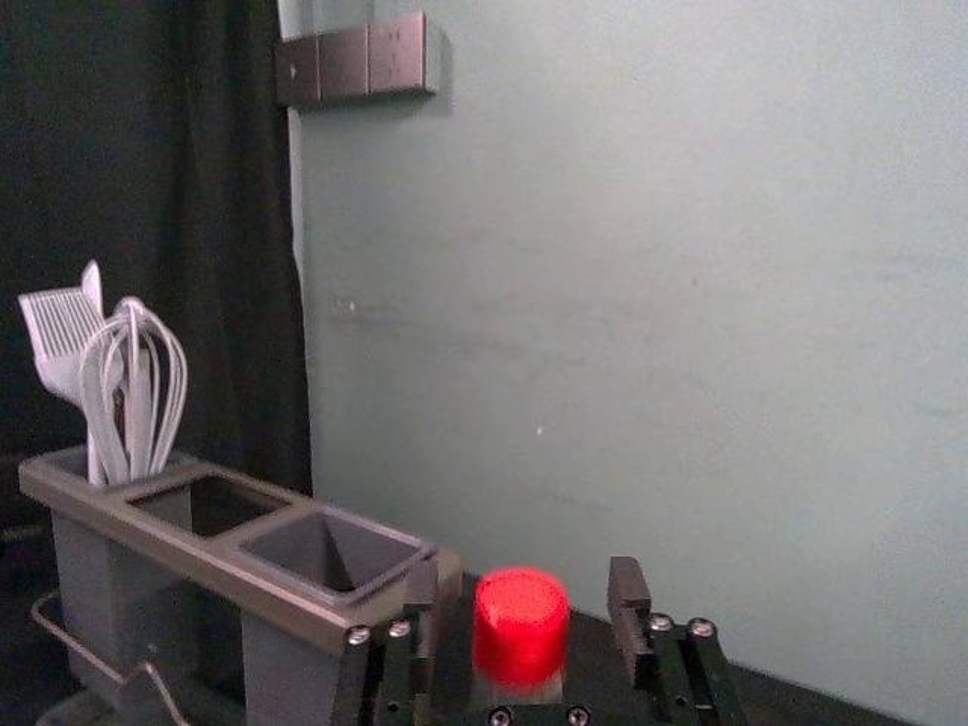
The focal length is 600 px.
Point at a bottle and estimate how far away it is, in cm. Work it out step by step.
Pixel: (519, 636)
Endpoints: (472, 637), (566, 639)
Size in the image = sqrt((566 - 472)^2 + (639 - 637)^2) = 94 px
True size: about 2.9 cm
Depth = focal length * true size / size in the image = 600 * 2.9 / 94 = 18.5 cm
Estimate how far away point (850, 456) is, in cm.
60.6
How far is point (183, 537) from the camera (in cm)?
22.9
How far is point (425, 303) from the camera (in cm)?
82.8
